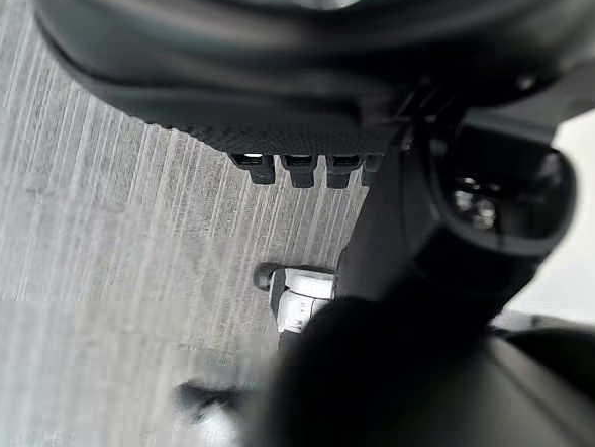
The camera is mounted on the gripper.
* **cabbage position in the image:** Not found.
